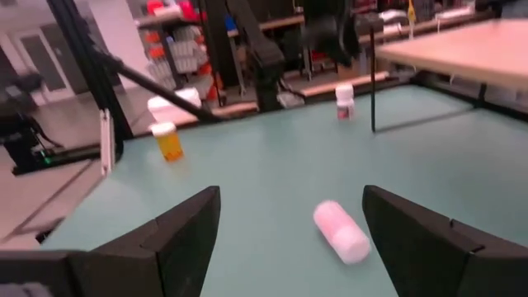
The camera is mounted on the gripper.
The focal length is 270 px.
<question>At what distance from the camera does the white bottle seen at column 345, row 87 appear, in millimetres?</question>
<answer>522 millimetres.</answer>
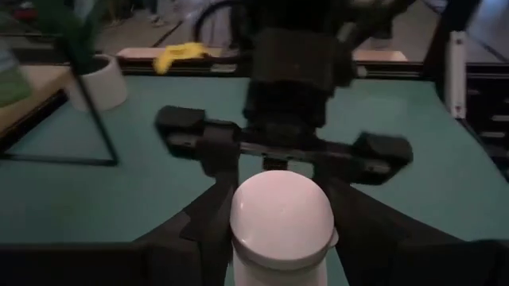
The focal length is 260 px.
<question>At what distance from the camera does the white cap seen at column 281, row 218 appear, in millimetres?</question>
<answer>90 millimetres.</answer>
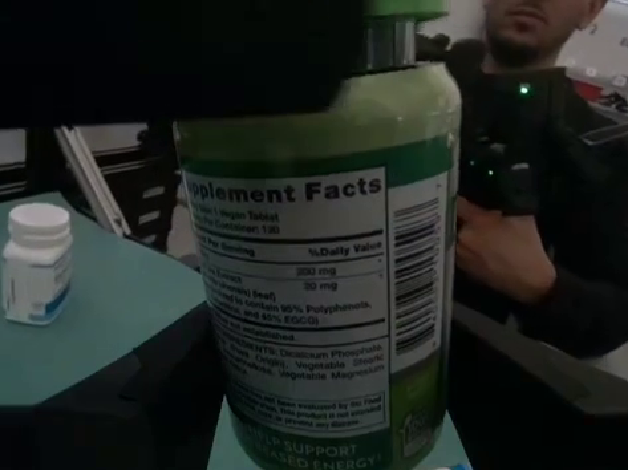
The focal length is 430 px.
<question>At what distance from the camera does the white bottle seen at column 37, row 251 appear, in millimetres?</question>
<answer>302 millimetres.</answer>
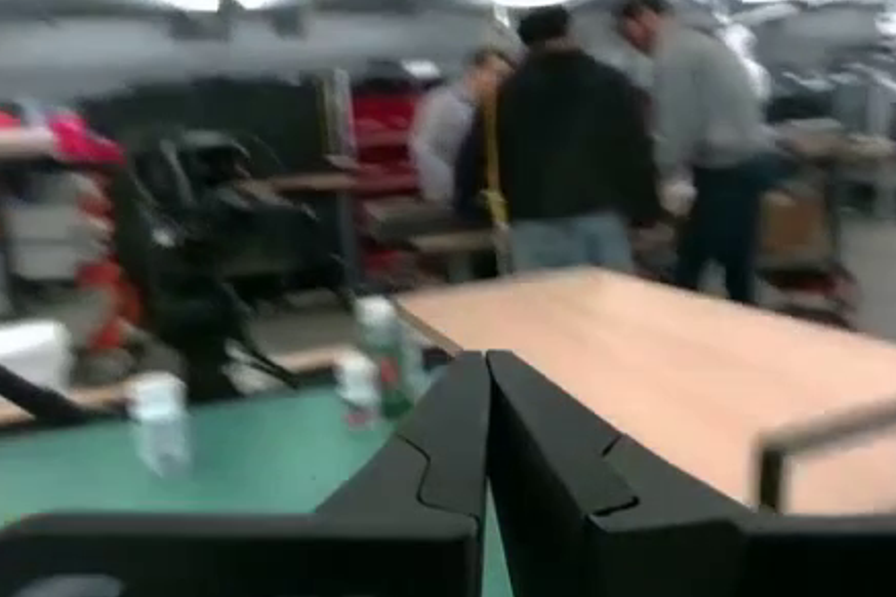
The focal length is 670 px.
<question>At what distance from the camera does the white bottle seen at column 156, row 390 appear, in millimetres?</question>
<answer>586 millimetres.</answer>
